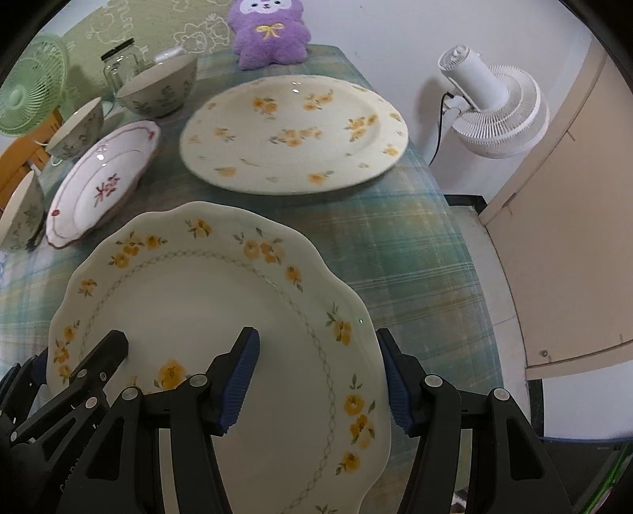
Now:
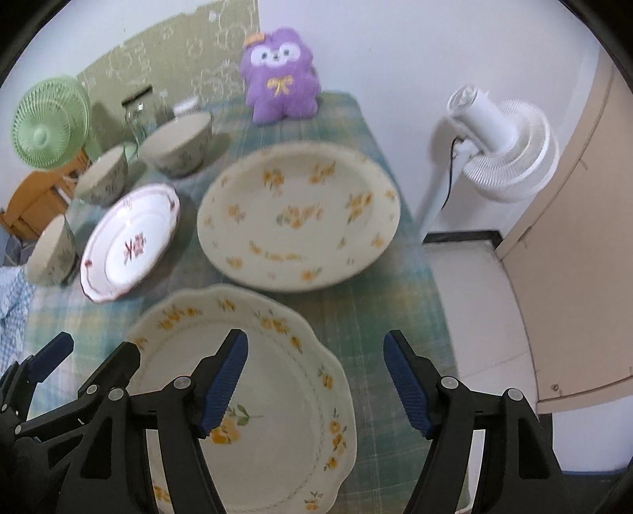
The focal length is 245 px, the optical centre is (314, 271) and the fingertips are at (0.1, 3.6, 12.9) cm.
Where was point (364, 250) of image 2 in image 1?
[376, 158]
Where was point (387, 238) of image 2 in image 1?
[399, 150]
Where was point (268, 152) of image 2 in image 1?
[259, 82]
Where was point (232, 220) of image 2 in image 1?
[221, 139]
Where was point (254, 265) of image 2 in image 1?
[250, 173]
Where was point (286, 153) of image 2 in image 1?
[279, 82]
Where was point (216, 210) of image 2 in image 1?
[203, 129]
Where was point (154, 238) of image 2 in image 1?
[128, 173]
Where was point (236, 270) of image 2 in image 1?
[228, 178]
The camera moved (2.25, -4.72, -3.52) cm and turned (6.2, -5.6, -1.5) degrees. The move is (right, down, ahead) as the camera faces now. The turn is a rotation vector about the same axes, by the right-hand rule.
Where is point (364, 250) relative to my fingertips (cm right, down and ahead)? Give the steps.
Match in image 1: (376, 158)
Lens distortion: too large to triangulate
Depth ~ 19.9 cm
Right of the camera = (x - centre x) * depth / focal length = (364 - 314) * 19.9 / 245 = 4.1 cm
Down from the camera = (y - centre y) * depth / focal length = (250 - 271) * 19.9 / 245 = -1.7 cm
From the fingertips = (right, down, depth) - fingertips = (4.1, -1.7, 19.9) - (0.1, 3.6, 12.9) = (4.0, -5.3, 7.0) cm
Between the fingers? no
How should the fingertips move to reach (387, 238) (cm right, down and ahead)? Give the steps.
Match in image 1: (399, 150)
Lens distortion: too large to triangulate
Depth ~ 20.4 cm
Right of the camera ~ 6.3 cm
Down from the camera ~ -2.8 cm
From the fingertips = (right, down, depth) - fingertips = (6.3, -2.8, 20.4) - (0.1, 3.6, 12.9) = (6.2, -6.4, 7.5) cm
Between the fingers? no
